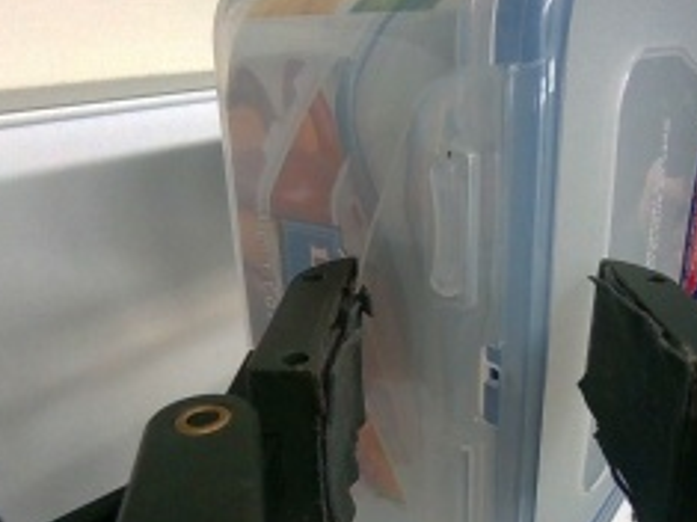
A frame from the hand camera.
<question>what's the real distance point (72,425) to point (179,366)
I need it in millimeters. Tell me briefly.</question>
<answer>Straight-line distance, point (72,425) to point (179,366): 30 millimeters.</answer>
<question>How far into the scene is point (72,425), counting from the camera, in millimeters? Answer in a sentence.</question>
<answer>Along the camera's viewing axis, point (72,425) is 155 millimeters out.</answer>
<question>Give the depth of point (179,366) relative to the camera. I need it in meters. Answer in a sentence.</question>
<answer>Relative to the camera, point (179,366) sits at a depth of 0.177 meters.</answer>
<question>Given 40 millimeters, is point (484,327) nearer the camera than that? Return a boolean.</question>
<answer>False</answer>
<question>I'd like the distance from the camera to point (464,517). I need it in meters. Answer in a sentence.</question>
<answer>In this image, the depth of point (464,517) is roughly 0.121 meters.</answer>
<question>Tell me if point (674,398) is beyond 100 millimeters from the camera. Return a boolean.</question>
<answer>False</answer>
